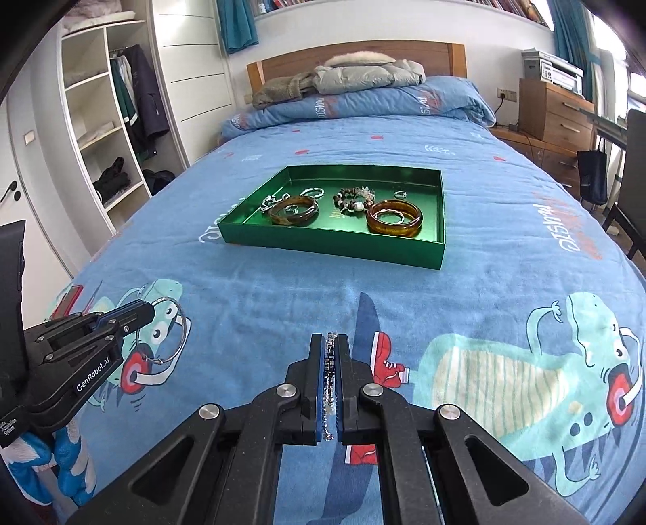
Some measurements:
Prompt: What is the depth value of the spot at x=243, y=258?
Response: 319 mm

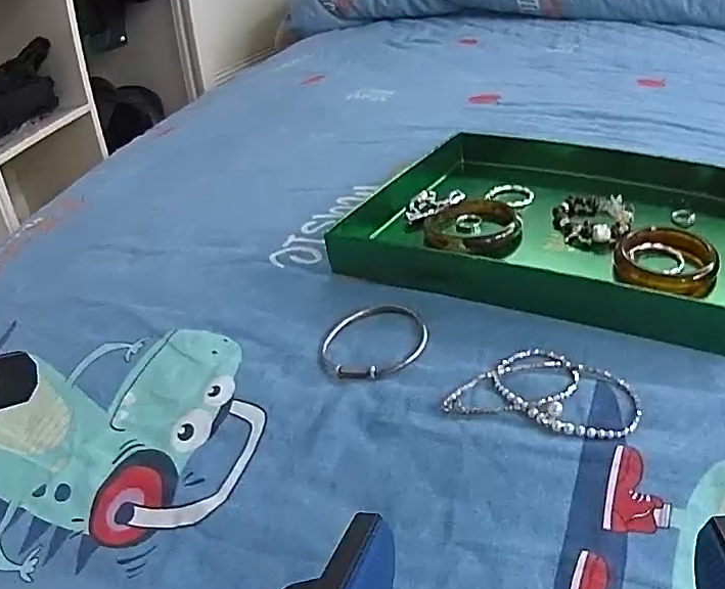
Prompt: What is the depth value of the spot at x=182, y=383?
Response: 425 mm

